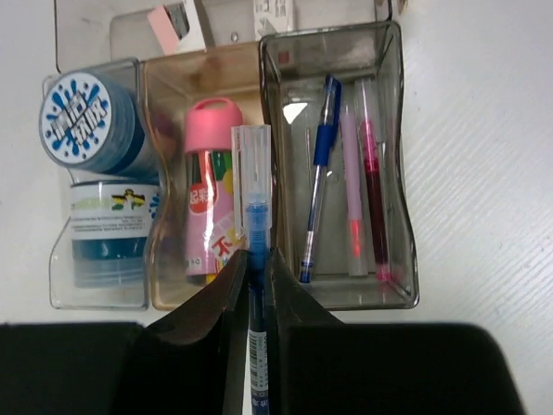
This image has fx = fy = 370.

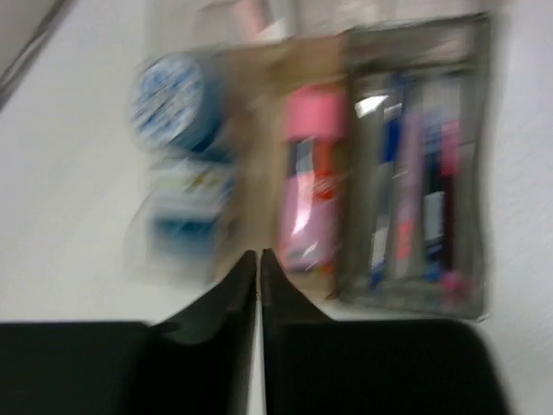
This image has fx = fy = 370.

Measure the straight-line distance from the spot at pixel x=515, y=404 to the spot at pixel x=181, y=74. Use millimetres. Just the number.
306
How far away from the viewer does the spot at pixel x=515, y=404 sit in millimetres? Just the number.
233
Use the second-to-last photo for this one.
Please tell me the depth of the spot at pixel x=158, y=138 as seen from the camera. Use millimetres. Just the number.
247
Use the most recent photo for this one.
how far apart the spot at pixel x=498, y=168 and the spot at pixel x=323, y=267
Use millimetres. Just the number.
133
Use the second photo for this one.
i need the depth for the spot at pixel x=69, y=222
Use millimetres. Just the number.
396
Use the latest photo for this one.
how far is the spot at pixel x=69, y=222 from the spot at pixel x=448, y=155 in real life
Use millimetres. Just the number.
378
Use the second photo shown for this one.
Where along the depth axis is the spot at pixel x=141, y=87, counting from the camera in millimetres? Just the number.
263
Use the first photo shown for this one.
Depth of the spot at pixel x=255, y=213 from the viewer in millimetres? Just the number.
133
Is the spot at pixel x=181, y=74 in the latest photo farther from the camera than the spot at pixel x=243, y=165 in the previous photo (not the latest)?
Yes
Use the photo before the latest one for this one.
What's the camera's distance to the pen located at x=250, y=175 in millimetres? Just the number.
132
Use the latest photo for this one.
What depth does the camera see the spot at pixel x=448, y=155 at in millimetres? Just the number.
248
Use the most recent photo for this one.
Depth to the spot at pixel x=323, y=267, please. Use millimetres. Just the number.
233
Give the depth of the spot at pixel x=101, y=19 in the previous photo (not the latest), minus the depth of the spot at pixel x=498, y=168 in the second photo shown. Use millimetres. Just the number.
82
